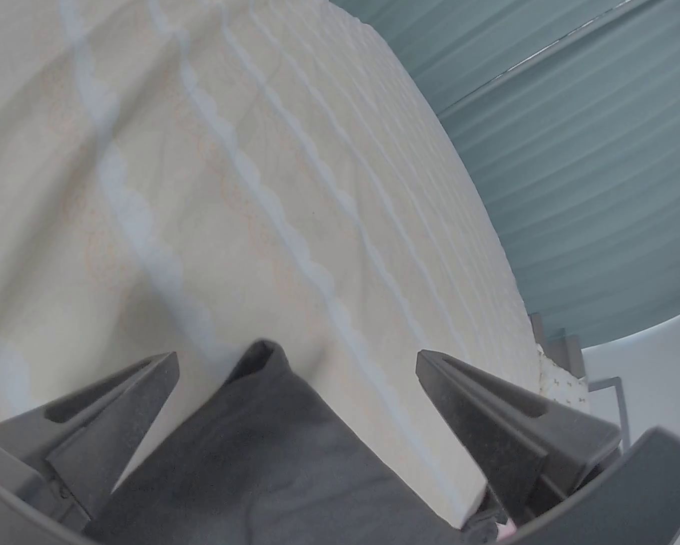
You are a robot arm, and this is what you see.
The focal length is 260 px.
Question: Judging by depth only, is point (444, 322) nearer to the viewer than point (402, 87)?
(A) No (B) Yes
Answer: B

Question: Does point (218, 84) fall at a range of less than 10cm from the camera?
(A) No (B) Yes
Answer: A

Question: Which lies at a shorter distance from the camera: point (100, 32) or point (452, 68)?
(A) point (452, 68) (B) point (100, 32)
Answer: B

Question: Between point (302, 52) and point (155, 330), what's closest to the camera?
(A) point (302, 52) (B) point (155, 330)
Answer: B

